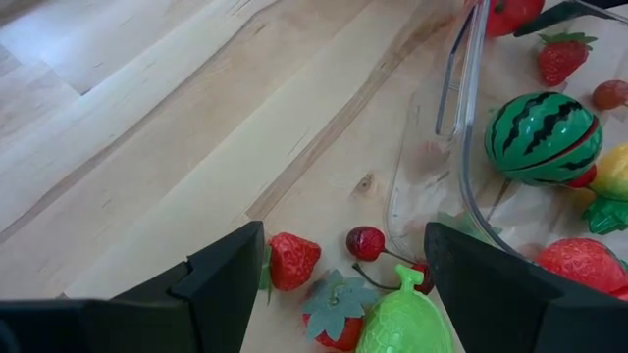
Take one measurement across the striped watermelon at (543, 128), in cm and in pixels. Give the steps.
True size ≈ 5.8 cm
Opposite edges: (542, 184), (545, 92)
Size in pixels = sqrt((545 - 542)^2 + (184 - 92)^2) = 92 px
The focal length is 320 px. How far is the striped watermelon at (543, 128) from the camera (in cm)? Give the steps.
Depth = focal length * true size / size in pixels = 320 * 5.8 / 92 = 20.2 cm
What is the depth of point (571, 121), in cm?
18.3
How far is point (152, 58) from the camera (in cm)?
22.3
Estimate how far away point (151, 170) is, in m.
0.20
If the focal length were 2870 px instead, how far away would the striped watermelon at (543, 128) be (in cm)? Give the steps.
Depth = focal length * true size / size in pixels = 2870 * 5.8 / 92 = 180.9 cm
